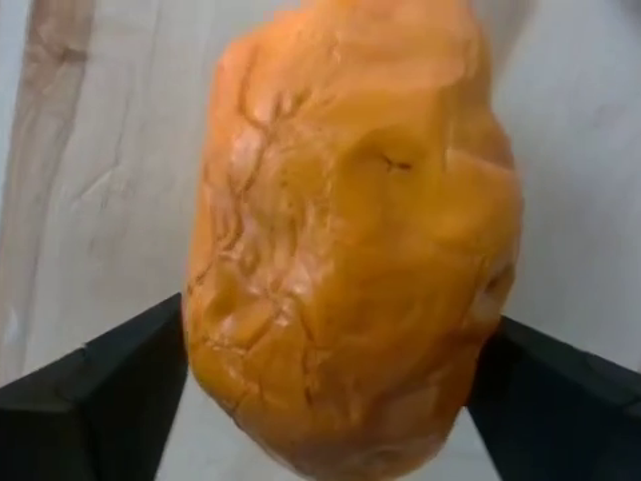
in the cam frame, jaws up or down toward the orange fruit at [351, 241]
Up.
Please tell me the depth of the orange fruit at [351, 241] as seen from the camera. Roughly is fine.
About 6 cm.
